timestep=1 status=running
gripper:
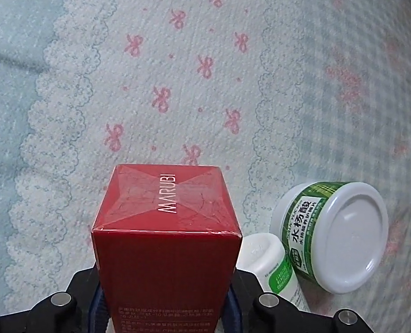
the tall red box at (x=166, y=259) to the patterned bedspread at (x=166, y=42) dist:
0.142 meters
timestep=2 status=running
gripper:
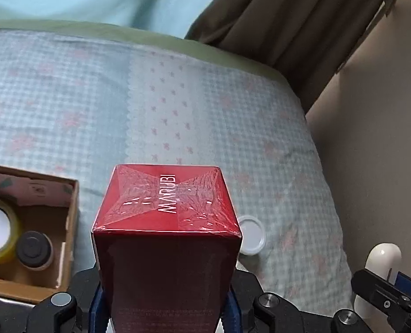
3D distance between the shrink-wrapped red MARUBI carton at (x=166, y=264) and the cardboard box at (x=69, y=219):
0.280 meters
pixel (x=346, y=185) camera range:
0.782 meters
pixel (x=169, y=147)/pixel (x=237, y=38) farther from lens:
pixel (x=237, y=38)
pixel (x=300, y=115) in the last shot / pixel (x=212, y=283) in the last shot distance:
0.779 meters
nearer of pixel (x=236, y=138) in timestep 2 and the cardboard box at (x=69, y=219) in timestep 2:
the cardboard box at (x=69, y=219) in timestep 2
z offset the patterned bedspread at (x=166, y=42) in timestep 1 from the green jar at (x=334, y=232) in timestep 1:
0.025 meters
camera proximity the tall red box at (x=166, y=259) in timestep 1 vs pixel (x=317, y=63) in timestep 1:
the tall red box at (x=166, y=259) in timestep 1
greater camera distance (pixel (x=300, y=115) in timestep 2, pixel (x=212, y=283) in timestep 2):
pixel (x=300, y=115) in timestep 2
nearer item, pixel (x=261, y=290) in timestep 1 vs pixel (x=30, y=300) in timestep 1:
pixel (x=261, y=290) in timestep 1
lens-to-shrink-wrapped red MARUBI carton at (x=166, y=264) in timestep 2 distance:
0.072 meters
